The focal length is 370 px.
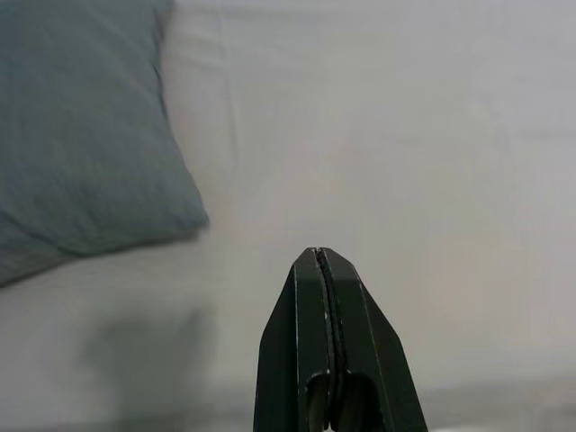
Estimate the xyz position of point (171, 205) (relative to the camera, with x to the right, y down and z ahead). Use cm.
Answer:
(-9.6, -0.4, 30.2)

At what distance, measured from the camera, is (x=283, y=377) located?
2.58 inches

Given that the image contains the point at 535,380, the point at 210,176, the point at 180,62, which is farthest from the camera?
the point at 180,62

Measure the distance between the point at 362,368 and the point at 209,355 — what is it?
0.794 ft

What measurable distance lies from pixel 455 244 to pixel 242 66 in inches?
12.37

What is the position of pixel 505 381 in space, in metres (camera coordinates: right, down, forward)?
(0.162, 0.127, 0.267)

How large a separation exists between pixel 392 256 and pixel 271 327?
242mm

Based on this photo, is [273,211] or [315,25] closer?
[273,211]

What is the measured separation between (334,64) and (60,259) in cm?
35.1

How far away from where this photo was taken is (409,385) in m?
0.065

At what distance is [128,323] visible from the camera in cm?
29.4

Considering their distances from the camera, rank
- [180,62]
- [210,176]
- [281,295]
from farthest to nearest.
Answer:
[180,62] → [210,176] → [281,295]

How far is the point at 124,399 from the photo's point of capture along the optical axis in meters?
0.281

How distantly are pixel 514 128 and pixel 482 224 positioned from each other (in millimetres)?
121

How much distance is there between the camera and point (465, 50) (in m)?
0.423

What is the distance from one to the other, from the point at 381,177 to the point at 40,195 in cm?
28.6

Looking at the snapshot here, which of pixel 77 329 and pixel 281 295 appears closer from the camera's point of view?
pixel 281 295

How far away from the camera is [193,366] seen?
279 mm

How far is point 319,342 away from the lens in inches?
2.74

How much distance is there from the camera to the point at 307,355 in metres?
0.067

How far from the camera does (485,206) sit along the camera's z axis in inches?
12.42

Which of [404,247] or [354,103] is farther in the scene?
[354,103]

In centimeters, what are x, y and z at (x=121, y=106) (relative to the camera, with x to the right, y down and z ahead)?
(-14.2, -8.9, 30.9)
